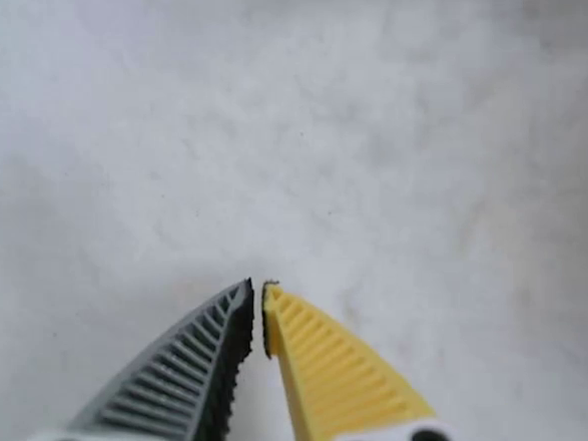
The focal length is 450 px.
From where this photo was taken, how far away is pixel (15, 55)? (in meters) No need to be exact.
About 0.20m

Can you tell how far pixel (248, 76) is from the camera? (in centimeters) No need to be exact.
About 18cm

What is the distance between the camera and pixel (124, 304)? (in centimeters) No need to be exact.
About 16cm

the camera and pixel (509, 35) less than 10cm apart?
No

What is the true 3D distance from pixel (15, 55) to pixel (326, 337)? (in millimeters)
About 188mm

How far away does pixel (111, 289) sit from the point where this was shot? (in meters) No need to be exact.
About 0.17m

